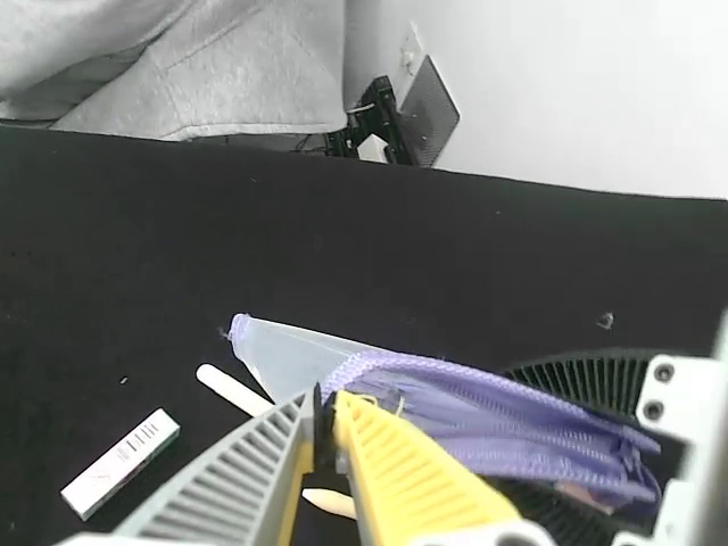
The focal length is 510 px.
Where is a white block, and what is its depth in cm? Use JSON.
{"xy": [118, 464], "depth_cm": 26.7}
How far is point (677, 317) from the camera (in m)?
0.481
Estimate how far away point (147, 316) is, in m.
0.328
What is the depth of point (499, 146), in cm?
99.9
